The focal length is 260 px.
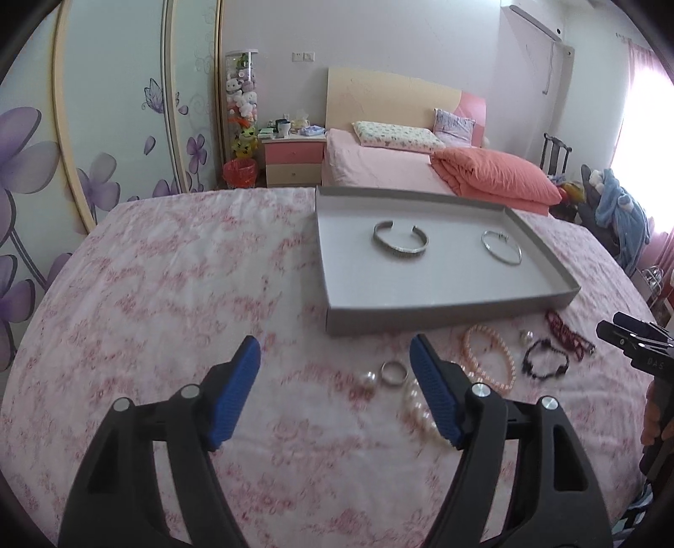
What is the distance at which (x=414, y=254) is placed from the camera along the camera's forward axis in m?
0.281

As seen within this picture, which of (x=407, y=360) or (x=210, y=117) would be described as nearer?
(x=407, y=360)

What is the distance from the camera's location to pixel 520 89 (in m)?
1.618

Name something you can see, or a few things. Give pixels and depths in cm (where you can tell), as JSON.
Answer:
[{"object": "white pearl bracelet", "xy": [415, 404]}, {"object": "thin silver bangle", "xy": [501, 247]}, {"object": "pink bed", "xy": [400, 165], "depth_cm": 139.2}, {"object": "pink pearl bracelet", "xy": [491, 356]}, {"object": "dark red bead necklace", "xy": [567, 329]}, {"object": "nightstand", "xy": [293, 158], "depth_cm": 175.7}]

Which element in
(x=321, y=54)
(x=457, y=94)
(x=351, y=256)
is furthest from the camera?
(x=457, y=94)

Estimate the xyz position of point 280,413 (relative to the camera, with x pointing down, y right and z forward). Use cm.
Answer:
(9.3, -3.7, 15.3)

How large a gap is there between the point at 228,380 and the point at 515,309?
0.839 ft

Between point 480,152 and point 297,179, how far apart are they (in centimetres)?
131.3

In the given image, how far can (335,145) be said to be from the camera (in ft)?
5.180

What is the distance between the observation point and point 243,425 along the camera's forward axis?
144 mm

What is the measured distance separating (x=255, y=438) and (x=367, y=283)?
16.8 centimetres

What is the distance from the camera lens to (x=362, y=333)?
20.3 cm

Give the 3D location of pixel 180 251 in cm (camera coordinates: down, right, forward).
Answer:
(-2.9, -18.5, 26.7)

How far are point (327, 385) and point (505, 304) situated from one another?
0.174 meters

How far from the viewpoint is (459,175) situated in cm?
118.6

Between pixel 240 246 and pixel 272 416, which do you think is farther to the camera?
pixel 240 246

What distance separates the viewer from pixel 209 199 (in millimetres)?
362

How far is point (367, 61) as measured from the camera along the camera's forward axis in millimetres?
1546
